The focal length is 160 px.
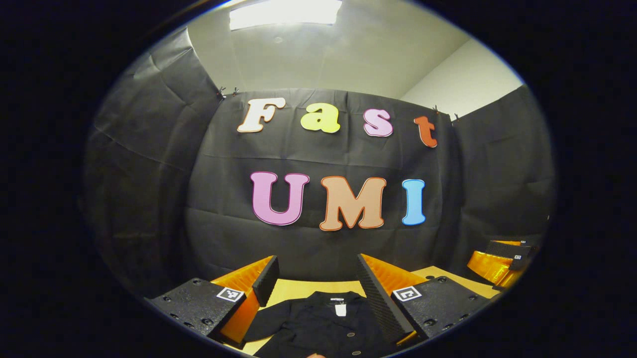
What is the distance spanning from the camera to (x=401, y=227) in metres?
0.70

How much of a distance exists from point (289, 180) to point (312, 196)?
144 millimetres

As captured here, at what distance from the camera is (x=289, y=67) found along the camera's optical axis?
155.8 centimetres

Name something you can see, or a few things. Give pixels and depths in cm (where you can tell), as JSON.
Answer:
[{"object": "worktop", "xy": [298, 288], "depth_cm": 54.6}, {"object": "black cloth wall", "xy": [308, 248], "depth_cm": 68.9}, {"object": "black garment", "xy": [318, 323]}]

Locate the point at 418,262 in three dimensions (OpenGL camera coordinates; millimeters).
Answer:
(575, -528, -653)

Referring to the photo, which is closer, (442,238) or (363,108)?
(442,238)

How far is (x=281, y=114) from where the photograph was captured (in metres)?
0.86

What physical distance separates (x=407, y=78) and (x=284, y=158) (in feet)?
6.98

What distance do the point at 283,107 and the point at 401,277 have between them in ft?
3.39

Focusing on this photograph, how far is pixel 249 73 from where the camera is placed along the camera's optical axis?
1609 mm

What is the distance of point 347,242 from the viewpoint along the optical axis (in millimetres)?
698

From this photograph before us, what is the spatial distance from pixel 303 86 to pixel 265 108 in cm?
152.1

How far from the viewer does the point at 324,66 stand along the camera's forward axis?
5.060 feet

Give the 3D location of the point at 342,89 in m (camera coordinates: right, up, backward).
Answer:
(0.352, 1.550, -1.954)

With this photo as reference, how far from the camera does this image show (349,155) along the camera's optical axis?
784mm

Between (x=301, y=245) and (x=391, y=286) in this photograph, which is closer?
(x=391, y=286)

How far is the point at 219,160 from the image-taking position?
784 millimetres

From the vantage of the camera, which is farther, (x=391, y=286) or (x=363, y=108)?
(x=363, y=108)
